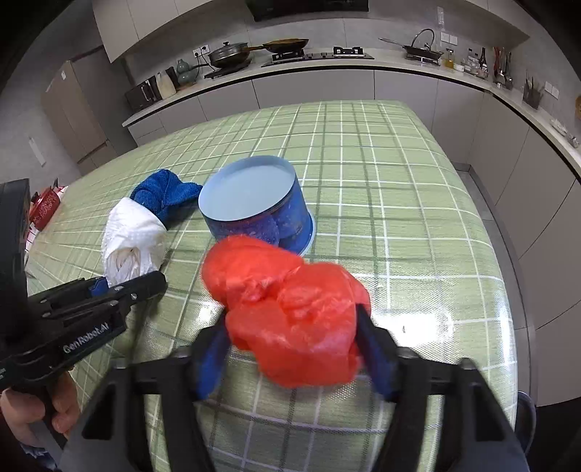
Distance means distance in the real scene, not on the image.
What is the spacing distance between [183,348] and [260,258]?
0.06 meters

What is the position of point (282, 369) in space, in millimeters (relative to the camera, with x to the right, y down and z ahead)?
(-4, 49, 82)

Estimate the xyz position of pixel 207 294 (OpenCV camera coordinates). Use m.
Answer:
(-0.064, 0.033, 0.157)

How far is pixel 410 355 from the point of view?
70 mm

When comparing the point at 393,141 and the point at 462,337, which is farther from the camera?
the point at 393,141

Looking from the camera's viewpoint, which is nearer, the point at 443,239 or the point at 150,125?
the point at 443,239

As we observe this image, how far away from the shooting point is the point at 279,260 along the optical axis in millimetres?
106

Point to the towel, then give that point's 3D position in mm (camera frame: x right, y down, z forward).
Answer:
(131,240), at (-121, -8, 136)

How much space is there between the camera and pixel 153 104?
134.2cm

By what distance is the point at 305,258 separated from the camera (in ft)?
0.53

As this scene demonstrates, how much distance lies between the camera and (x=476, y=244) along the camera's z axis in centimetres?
13.6

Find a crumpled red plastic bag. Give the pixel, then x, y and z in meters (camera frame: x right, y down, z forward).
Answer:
[291, 309], at (-0.001, 0.024, 0.088)

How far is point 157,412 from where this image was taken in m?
0.11

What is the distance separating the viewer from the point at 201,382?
0.07 meters

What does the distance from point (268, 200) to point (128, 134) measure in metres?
2.42

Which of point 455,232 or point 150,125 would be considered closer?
point 455,232

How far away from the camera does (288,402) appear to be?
10.7cm

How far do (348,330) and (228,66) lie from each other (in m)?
1.90

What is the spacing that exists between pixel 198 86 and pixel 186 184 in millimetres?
1676
